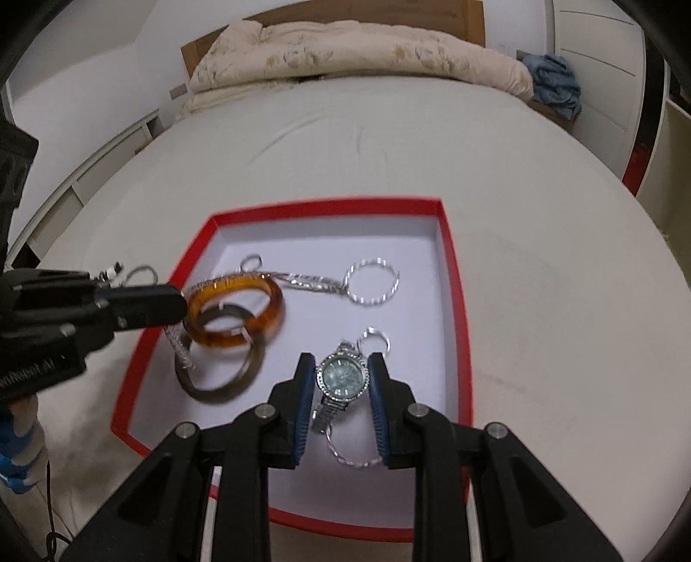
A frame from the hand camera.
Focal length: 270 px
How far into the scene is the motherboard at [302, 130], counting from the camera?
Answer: The camera can't see the motherboard from here.
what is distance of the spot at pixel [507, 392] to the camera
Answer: Close to 0.130 meters.
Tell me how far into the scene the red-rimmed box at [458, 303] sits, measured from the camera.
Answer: Somewhere near 0.133 meters.
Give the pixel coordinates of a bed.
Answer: [540, 281]
